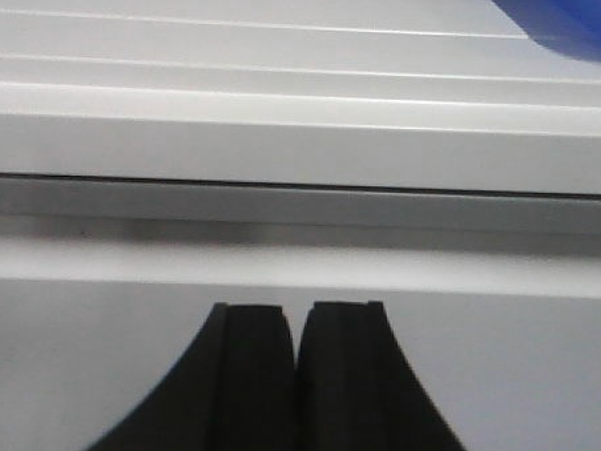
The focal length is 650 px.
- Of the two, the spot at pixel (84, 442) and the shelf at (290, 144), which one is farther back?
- The spot at pixel (84, 442)
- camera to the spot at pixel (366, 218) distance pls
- 22.5 cm
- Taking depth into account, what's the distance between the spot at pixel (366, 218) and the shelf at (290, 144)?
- 4.0 cm
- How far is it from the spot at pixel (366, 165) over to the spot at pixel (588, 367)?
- 13.2 cm
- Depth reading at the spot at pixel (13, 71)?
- 22.3 cm
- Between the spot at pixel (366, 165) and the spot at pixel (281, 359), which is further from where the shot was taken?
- The spot at pixel (366, 165)
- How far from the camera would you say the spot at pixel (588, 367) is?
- 26.7 cm
